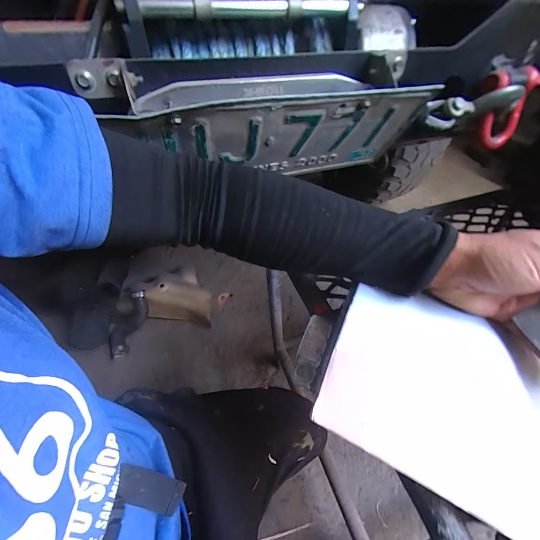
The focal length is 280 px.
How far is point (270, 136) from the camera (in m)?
0.346
